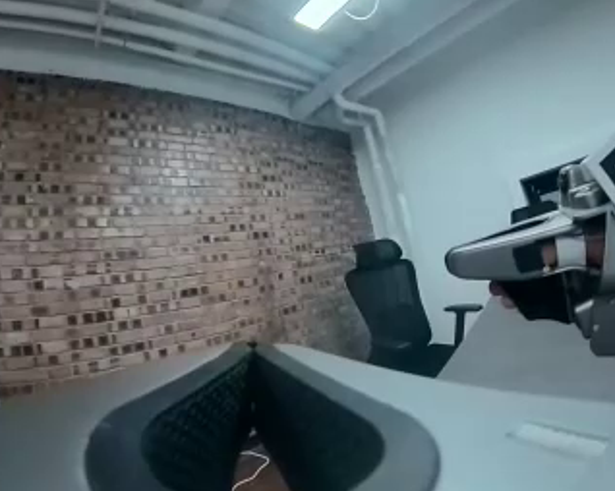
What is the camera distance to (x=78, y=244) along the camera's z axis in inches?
46.07

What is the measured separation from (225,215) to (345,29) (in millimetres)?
1991

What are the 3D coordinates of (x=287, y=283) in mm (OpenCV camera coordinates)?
(-140, 270, 2089)

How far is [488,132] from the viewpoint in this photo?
2.09 m

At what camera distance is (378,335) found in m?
1.71

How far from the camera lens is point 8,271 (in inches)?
36.19

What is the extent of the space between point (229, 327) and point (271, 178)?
1.12 metres

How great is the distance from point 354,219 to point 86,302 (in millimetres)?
2287

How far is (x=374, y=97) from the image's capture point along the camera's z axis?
2.67 metres

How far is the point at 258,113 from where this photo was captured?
7.154ft

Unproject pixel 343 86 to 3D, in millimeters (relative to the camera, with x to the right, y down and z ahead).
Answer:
(322, -1250, 2124)

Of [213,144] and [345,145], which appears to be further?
[345,145]

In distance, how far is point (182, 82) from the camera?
1.72 meters

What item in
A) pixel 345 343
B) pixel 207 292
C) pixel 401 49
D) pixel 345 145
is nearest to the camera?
pixel 207 292

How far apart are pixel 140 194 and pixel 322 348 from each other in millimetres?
1681

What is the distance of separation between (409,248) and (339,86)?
146.7cm

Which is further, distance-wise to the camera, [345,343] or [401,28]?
[345,343]

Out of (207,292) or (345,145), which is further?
(345,145)

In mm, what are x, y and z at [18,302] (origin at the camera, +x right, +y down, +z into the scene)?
(-1279, 320, 940)

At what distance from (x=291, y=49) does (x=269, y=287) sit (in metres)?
1.70

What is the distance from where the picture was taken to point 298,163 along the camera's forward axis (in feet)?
7.86

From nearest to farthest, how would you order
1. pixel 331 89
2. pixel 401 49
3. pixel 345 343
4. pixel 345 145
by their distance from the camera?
pixel 401 49 → pixel 331 89 → pixel 345 343 → pixel 345 145

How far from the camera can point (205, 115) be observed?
182.2 cm
